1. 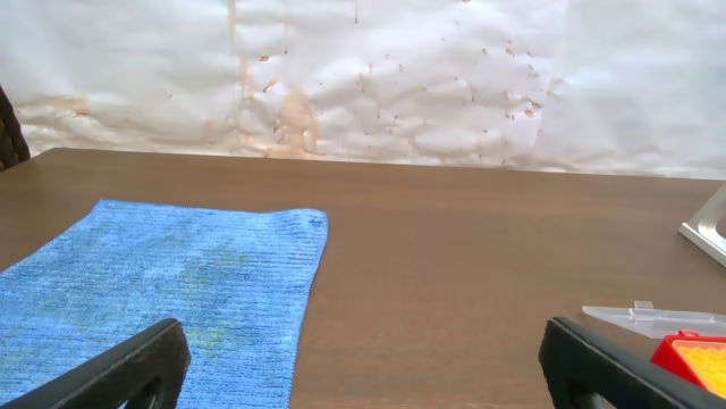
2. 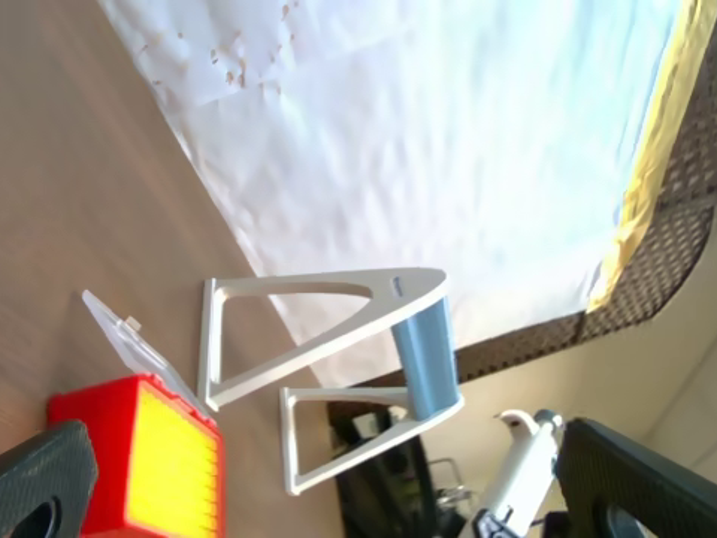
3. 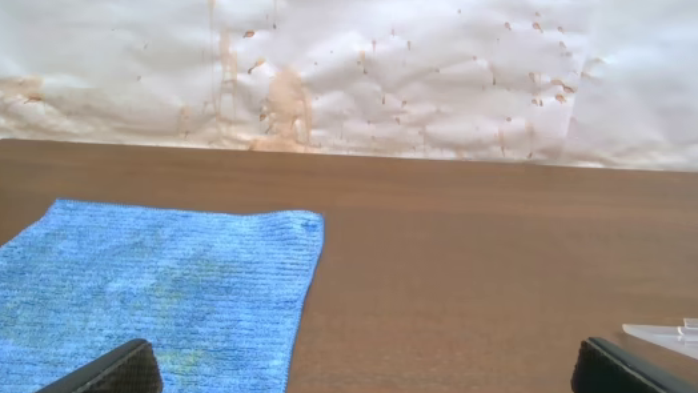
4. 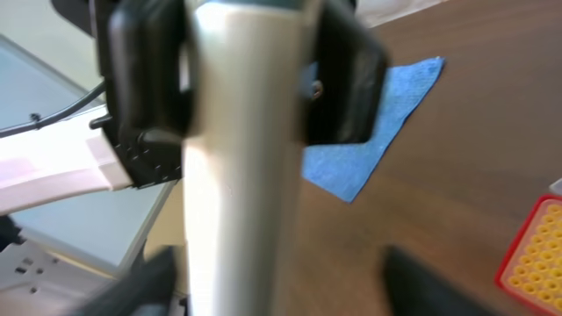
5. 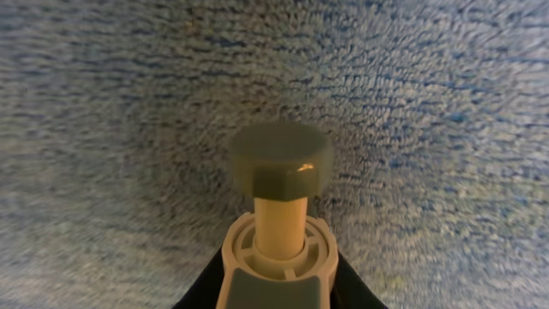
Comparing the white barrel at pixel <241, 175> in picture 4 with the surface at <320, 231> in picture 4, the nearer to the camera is the white barrel at pixel <241, 175> in picture 4.
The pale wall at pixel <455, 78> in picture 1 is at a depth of 56.7 cm.
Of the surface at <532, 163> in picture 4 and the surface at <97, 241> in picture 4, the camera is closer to the surface at <532, 163> in picture 4.
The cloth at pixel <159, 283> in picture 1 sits 35.2 cm from the camera.
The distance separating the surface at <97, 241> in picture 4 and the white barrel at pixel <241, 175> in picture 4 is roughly 221.6 cm.
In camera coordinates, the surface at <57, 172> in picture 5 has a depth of 10.1 cm.
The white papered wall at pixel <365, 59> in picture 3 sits 57.8 cm from the camera.
